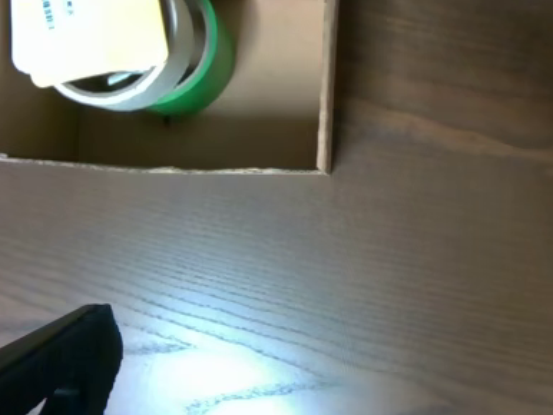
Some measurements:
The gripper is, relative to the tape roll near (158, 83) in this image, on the right.
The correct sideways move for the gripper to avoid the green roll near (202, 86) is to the right.
